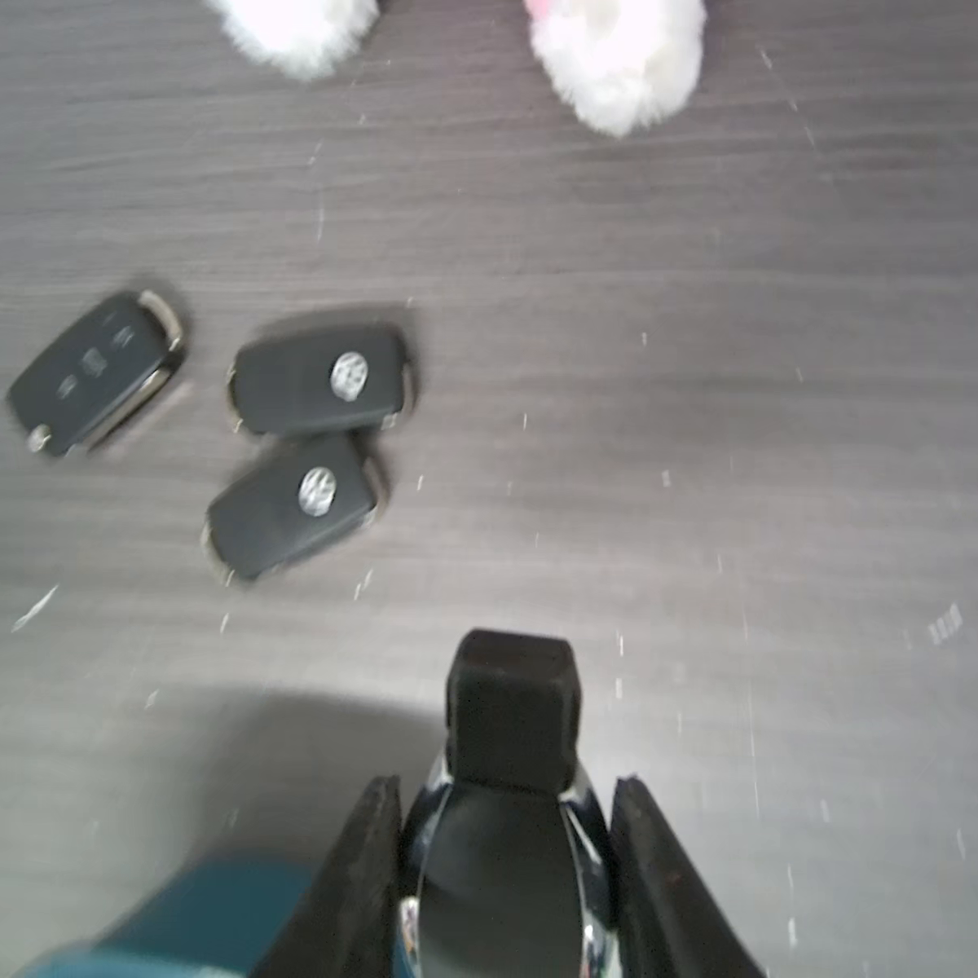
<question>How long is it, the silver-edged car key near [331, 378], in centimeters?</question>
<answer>7.0 centimeters</answer>
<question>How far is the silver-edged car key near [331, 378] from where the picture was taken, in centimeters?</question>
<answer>19.6 centimeters</answer>
